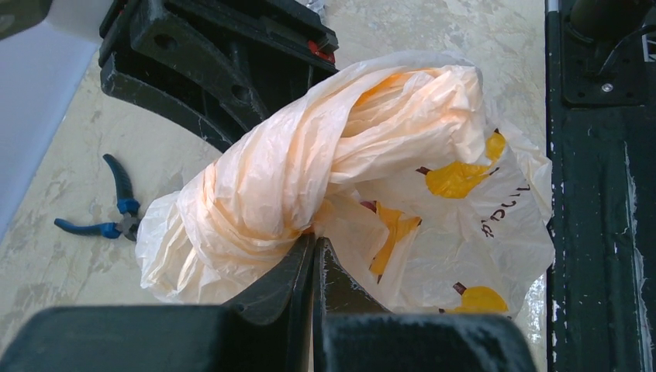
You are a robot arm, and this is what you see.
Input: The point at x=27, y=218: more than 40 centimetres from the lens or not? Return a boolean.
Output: true
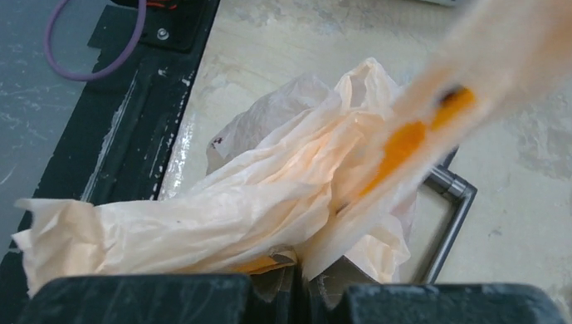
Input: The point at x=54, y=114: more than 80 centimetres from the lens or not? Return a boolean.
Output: false
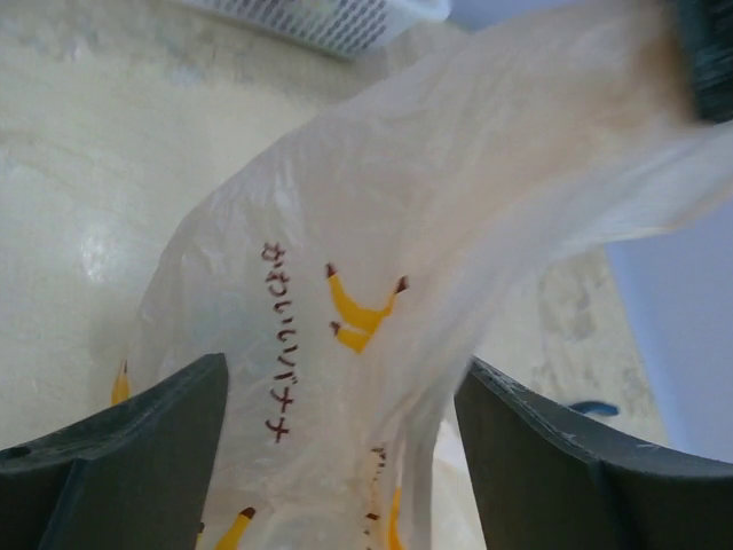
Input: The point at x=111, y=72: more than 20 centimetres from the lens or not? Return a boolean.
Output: true
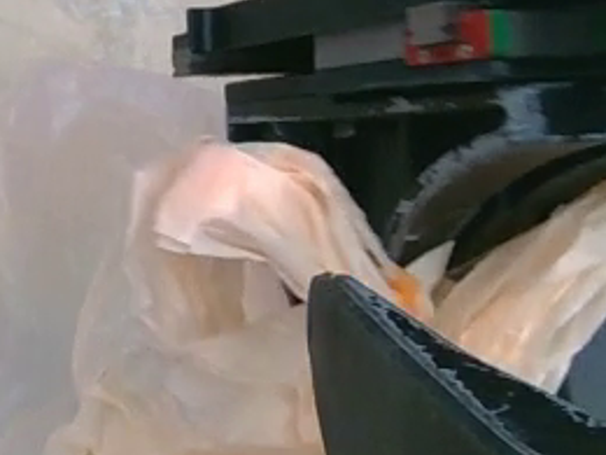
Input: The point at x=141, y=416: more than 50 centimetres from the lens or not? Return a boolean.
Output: false
